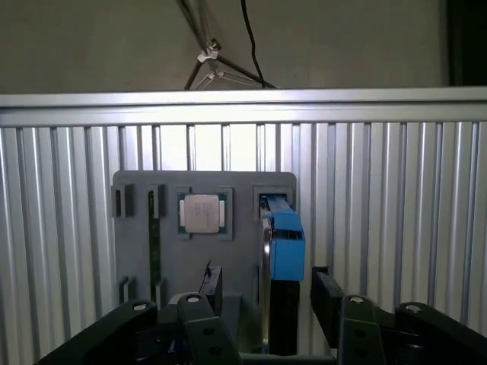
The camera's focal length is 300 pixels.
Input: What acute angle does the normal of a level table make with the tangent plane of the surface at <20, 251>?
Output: about 90°
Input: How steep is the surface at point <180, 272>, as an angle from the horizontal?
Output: about 0°
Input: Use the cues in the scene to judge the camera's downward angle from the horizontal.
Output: about 86°
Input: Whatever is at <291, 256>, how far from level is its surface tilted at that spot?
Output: about 3°
